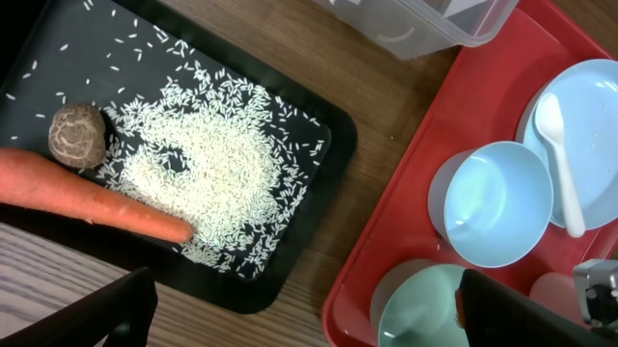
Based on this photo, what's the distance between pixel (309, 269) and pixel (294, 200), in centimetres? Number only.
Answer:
7
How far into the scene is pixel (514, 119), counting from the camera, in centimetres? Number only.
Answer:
33
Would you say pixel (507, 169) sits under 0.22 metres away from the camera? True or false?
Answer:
False
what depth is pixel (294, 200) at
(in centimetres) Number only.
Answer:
29
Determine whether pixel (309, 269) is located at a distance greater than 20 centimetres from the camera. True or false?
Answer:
True
